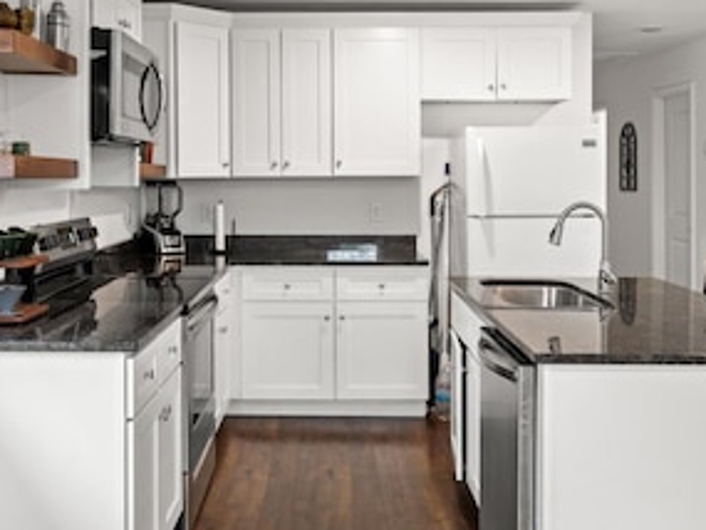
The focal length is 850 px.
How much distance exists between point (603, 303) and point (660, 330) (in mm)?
508

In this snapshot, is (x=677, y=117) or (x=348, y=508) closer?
(x=348, y=508)

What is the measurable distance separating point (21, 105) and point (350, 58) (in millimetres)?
2290

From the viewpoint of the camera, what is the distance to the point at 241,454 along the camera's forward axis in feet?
13.7

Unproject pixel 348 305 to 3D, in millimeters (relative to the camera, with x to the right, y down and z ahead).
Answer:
(-31, 210, 4670)

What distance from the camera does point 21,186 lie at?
2.98 metres

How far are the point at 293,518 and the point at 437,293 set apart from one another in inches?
78.4

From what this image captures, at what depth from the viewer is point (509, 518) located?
2.58 meters

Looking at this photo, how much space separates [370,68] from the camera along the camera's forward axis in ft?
15.8

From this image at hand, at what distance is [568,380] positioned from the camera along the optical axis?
231 cm

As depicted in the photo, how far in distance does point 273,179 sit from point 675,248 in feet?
11.3

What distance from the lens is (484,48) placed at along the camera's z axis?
4.87 meters

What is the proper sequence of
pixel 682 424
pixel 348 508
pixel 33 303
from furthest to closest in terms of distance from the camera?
1. pixel 348 508
2. pixel 33 303
3. pixel 682 424

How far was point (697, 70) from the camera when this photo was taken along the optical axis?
20.8ft

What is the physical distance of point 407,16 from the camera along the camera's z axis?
4.83m

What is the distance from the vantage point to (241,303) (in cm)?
468

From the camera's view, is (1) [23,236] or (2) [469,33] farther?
(2) [469,33]

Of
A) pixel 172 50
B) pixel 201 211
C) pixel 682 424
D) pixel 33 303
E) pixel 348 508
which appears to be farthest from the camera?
pixel 201 211

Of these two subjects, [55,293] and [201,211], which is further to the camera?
[201,211]

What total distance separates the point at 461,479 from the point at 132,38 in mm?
2289

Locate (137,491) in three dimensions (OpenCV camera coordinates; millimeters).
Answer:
(-611, 632, 2468)

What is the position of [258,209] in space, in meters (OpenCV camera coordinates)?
(-0.59, -0.35, 5.26)

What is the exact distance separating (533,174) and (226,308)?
1.77 meters
